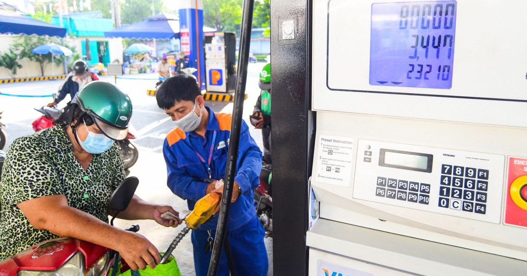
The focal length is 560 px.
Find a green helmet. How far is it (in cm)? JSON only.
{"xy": [106, 108], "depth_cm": 267.9}
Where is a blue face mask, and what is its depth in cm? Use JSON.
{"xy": [95, 142], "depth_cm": 269.9}
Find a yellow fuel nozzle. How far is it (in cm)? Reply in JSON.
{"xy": [202, 210], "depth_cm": 255.8}
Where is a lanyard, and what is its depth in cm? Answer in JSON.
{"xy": [210, 156], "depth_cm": 309.6}
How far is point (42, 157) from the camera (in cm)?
250.5
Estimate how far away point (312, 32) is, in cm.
186.7
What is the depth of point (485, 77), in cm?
170.1
